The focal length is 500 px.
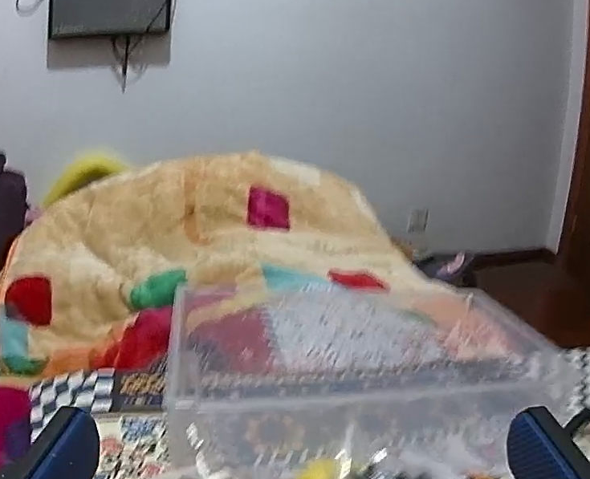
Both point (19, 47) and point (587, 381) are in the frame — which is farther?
point (19, 47)

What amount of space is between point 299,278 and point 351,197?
409 millimetres

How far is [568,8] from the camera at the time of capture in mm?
1944

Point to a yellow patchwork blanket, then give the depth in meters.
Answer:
(207, 242), 0.815 meters

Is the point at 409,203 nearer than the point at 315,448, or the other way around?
the point at 315,448

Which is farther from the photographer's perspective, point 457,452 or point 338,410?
point 457,452

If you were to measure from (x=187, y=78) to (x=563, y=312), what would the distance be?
1.787m

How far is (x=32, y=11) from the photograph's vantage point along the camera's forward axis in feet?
4.307

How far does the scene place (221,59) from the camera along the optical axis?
1.577 m

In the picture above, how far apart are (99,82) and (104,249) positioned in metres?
0.913

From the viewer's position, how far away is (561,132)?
2.157 metres

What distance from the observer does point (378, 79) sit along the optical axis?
1778 mm

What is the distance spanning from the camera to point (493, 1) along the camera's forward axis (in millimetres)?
1813

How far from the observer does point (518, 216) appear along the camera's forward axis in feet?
7.314

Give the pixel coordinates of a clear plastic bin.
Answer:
(344, 362)

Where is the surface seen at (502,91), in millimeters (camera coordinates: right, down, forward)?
(905, -663, 1969)

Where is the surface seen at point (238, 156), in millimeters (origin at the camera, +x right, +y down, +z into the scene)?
(-113, -168, 980)

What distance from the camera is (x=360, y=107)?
1793mm

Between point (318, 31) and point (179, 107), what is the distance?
0.554m
